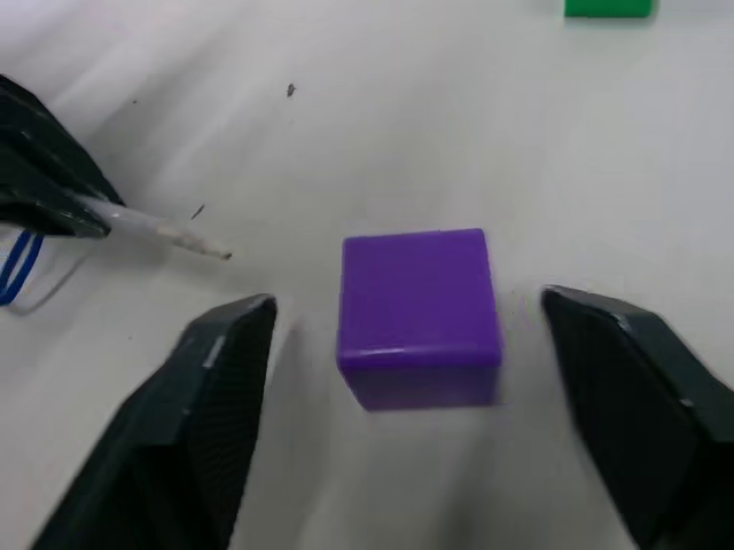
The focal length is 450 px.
What is the distance between the purple block at (419, 315) and the surface at (130, 115), measured point to point? Report lengths in cm. Round it. Leave out the unit. Answer: 16
The purple block at (419, 315) is how far from the camera? Report lengths in cm. Round it. Leave out the unit. Answer: 8
The surface at (47, 363) or the surface at (130, 115): which one is farther away from the camera? Answer: surface at (130, 115)
Checking: how far is the surface at (278, 347) from my camera right now? Report lengths in cm. Round it. Leave out the unit. Answer: 11
I'd like the distance from the camera to the surface at (322, 415). Report lengths in cm. Round it. Leave out the unit. Answer: 10
Quick one: depth of the surface at (591, 335)? Report lengths in cm. Round it. Leave out the unit. Answer: 8
